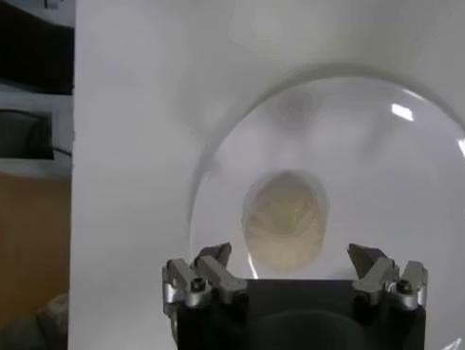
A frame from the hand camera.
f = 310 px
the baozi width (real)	79 millimetres
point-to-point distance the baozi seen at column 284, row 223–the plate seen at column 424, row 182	164 millimetres
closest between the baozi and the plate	the baozi
